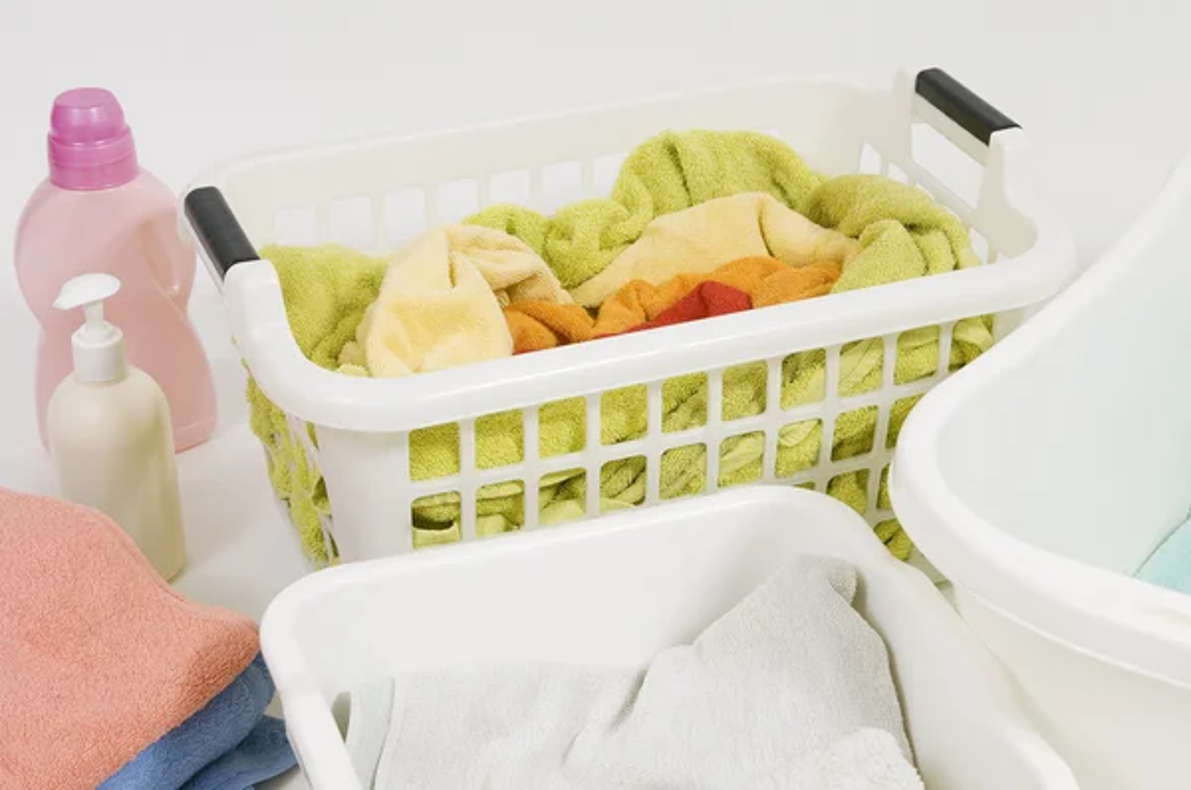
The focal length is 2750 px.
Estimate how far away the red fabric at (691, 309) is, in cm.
170.9
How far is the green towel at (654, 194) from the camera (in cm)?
186.0
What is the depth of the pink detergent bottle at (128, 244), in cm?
180.3
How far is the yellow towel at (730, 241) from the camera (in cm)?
180.6
